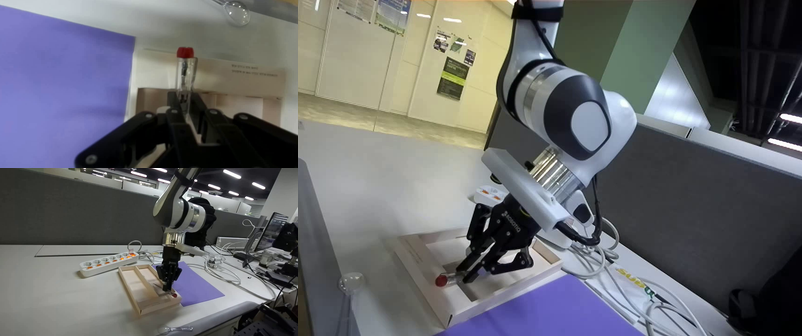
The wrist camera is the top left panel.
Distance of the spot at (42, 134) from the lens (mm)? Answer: 176 mm
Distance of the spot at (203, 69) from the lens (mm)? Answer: 187 mm
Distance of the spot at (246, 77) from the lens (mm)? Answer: 197 mm
